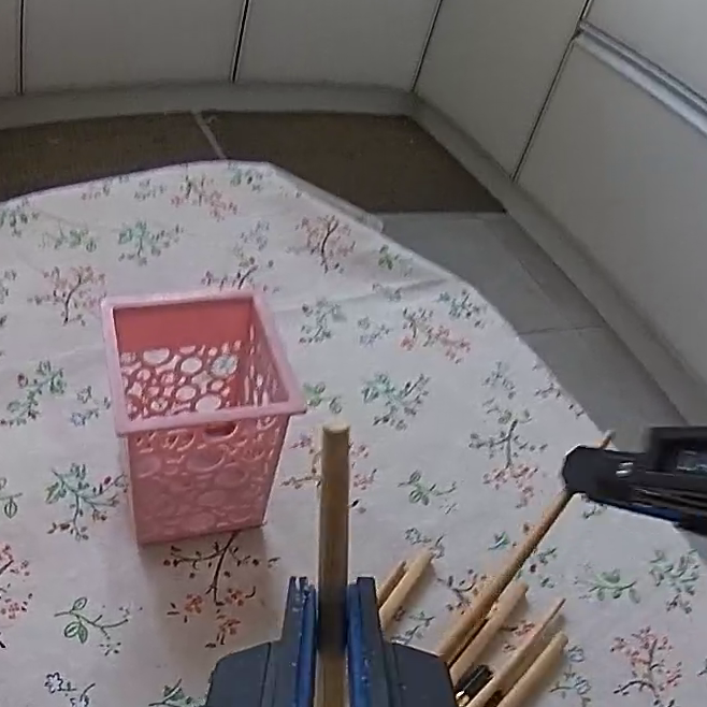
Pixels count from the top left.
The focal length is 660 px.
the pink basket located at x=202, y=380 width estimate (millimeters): 77
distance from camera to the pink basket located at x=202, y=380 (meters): 0.33
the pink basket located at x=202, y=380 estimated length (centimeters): 12
